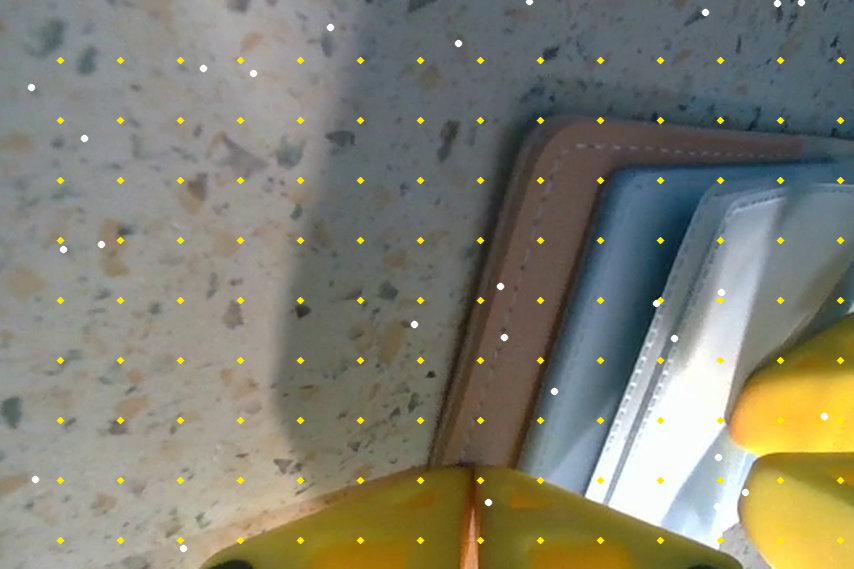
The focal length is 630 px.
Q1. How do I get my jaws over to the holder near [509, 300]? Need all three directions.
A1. 0.2 inches right, then 1.3 inches up, then 0.0 inches forward

